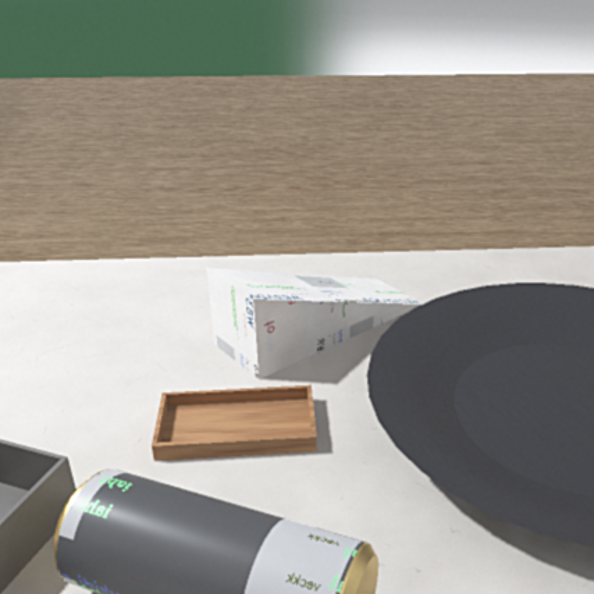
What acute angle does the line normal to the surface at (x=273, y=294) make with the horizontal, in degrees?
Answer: 69
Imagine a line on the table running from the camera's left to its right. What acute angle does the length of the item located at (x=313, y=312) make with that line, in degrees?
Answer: 37
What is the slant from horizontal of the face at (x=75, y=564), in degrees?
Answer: 76
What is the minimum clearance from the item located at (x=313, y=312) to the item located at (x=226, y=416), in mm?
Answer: 24
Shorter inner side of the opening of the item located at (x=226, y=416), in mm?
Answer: 45
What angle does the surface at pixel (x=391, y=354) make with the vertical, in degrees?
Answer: 67
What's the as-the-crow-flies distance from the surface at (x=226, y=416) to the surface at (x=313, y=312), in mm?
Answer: 95
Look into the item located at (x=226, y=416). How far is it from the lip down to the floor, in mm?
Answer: 9
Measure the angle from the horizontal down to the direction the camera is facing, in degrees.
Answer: 29
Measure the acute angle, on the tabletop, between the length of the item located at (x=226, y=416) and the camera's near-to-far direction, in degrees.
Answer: 89
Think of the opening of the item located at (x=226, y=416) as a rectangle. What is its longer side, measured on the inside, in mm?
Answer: 87
